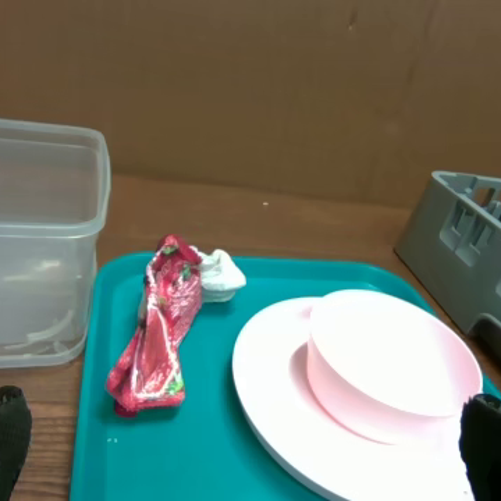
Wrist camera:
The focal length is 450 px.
Input: Estimate where the crumpled red wrapper is relative to the camera in 3D, returning x, y, z in centimetres with axes x right, y down, z forward.
Output: (-6.0, 5.9, 30.1)
Input: What move, in centimetres along the camera axes (x right, y down, z forward), would bring the gripper's fingertips exactly to the white tissue?
Output: (-2.1, -1.7, 27.4)
